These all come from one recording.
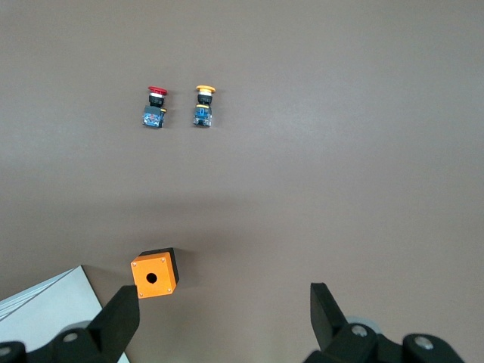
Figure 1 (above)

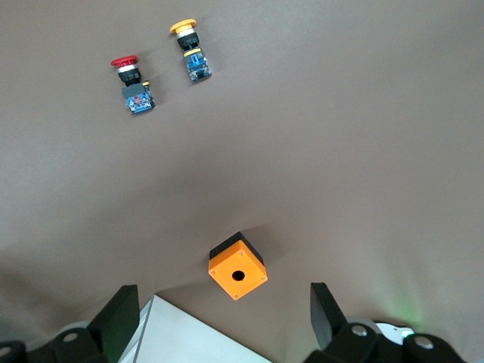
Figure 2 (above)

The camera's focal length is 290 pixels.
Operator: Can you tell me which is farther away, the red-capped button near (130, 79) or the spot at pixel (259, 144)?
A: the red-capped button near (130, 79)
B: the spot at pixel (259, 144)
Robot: B
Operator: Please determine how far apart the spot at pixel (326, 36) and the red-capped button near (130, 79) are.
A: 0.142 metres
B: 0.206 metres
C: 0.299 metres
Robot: C
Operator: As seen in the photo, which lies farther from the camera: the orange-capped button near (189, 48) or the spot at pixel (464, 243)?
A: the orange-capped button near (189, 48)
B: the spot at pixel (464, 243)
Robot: B
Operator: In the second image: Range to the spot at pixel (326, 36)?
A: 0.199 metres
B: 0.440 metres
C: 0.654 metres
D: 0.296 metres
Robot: B
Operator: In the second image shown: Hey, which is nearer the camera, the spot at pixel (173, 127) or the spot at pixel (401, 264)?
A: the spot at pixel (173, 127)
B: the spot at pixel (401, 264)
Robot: A
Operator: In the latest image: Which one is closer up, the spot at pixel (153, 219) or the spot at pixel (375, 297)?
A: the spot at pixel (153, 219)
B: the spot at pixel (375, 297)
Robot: A
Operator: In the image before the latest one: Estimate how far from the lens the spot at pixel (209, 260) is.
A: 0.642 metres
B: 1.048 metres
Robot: A
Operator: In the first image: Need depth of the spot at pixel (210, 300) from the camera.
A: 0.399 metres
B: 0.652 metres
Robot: B
